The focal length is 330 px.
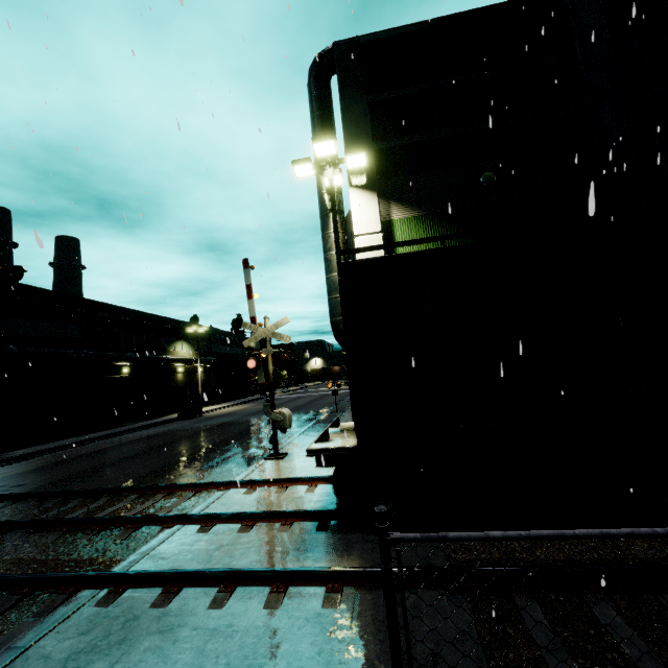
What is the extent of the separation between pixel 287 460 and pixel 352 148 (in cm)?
1118

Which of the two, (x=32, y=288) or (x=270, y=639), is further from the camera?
(x=32, y=288)

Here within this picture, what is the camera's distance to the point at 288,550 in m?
5.53

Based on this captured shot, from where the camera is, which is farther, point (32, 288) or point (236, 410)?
point (236, 410)

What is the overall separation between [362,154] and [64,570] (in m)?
12.4

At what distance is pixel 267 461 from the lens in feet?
38.0

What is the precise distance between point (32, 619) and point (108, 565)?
1391 mm

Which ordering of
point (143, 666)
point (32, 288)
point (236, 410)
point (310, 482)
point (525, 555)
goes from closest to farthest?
point (143, 666) → point (525, 555) → point (310, 482) → point (32, 288) → point (236, 410)

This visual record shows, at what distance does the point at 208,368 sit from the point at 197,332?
746 centimetres

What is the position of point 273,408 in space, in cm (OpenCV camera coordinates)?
(-219, 272, 1217)

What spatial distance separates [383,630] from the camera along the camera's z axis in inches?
144

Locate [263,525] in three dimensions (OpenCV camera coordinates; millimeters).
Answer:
(-1385, 3765, 6566)

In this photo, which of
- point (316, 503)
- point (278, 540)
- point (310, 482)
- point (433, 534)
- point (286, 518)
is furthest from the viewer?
point (310, 482)

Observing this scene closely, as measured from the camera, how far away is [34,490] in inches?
467

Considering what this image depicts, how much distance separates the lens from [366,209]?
38.1ft

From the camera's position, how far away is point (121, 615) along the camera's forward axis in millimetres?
4320

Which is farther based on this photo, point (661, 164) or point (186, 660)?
point (661, 164)

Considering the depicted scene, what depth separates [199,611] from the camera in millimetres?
4254

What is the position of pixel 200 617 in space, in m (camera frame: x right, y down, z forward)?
(-1.65, 3.51, 4.14)

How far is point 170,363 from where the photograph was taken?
36281mm

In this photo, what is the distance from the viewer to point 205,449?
1631 cm

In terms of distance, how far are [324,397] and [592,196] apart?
4340 cm

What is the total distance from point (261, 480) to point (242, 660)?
5.50 metres
